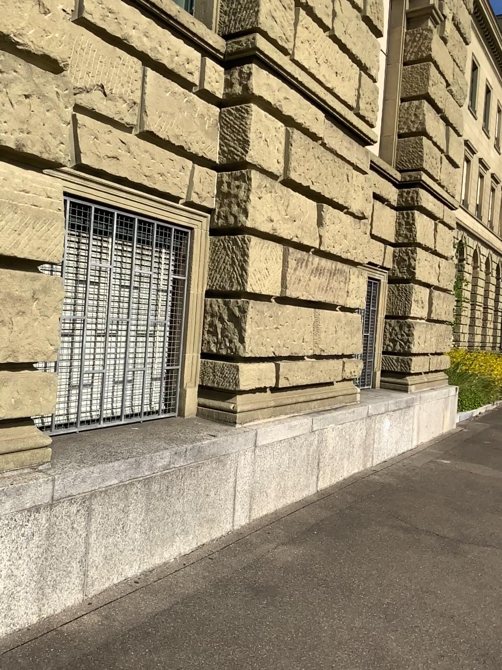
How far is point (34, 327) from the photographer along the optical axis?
2762 millimetres

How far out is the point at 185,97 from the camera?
4.16 m

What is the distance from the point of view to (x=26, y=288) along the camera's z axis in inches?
107

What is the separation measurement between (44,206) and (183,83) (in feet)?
6.13

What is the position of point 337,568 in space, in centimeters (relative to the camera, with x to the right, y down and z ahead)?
(57, 156, 363)

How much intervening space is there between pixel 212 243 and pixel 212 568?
2.38 meters

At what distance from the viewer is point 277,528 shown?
13.8 ft

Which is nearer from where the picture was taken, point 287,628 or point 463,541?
point 287,628

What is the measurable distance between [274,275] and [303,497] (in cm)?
196

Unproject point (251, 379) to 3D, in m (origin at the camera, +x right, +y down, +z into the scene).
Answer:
(0.01, 0.42, 4.56)

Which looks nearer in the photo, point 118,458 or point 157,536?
point 118,458

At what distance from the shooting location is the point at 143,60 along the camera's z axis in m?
3.77

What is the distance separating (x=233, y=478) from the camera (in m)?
4.14

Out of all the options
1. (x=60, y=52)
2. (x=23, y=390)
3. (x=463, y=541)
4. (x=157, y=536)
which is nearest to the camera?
(x=23, y=390)

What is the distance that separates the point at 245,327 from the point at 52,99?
2248 mm

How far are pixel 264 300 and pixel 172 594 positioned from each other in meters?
2.34

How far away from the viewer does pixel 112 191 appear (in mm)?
3693

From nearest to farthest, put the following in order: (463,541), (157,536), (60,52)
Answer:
(60,52) < (157,536) < (463,541)

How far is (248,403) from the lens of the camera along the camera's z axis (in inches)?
180

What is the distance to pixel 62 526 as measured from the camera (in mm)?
2855

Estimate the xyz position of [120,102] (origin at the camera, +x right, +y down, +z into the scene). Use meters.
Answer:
(-0.84, -1.47, 3.63)

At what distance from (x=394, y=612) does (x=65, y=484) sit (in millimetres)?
1960

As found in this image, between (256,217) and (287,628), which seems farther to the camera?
(256,217)
